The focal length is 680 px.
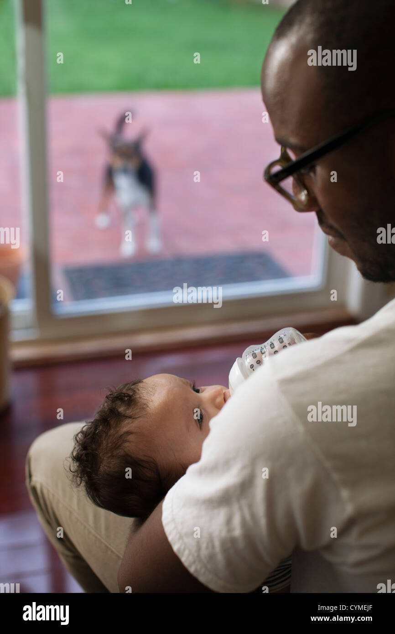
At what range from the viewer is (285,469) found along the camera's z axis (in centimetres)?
65

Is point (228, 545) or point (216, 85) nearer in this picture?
point (228, 545)

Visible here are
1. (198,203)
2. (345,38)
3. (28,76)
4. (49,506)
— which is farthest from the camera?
(198,203)

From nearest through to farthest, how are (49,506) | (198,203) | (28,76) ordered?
1. (49,506)
2. (28,76)
3. (198,203)

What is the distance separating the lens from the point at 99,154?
7.84 feet

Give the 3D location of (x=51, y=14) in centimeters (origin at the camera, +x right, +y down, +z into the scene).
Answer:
(-45, -93, 211)

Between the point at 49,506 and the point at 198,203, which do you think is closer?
the point at 49,506

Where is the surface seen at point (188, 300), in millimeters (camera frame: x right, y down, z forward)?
(-36, -62, 2633)

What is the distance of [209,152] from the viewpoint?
2521mm

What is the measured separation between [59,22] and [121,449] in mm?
1619

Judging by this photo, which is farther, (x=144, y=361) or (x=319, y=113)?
(x=144, y=361)

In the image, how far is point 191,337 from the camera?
102 inches

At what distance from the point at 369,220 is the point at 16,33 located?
1719 millimetres

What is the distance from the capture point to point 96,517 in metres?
1.17

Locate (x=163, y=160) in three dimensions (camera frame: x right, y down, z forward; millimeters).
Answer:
(-123, -565, 2471)

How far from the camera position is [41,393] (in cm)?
232

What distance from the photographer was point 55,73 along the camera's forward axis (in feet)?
7.13

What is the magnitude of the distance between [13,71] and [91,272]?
0.75 meters

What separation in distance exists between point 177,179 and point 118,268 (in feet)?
1.31

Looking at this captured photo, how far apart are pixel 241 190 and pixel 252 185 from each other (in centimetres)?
5

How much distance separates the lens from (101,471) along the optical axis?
100 cm

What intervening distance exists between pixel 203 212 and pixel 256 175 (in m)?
0.24

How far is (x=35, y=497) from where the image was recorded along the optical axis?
50.2 inches
